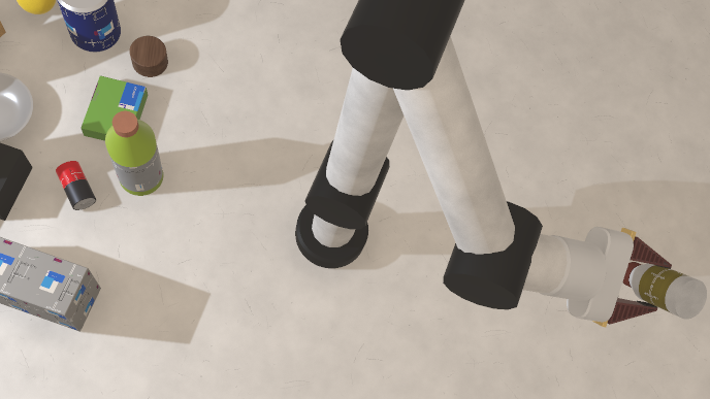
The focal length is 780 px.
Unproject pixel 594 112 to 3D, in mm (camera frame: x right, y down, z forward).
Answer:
(393, -142, 1275)

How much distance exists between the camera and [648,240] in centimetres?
120.4

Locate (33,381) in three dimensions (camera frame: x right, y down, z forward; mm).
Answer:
(-413, 235, 1010)

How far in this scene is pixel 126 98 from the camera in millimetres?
1141

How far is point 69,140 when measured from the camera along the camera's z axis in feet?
3.72

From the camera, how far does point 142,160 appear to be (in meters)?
1.02

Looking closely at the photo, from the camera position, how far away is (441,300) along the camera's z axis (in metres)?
1.12

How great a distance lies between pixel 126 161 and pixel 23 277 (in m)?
0.19

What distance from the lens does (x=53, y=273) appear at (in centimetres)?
96.5

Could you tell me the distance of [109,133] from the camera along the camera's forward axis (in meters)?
1.00

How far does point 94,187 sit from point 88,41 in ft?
0.72

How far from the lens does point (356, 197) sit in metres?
0.91

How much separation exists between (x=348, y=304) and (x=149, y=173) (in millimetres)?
327
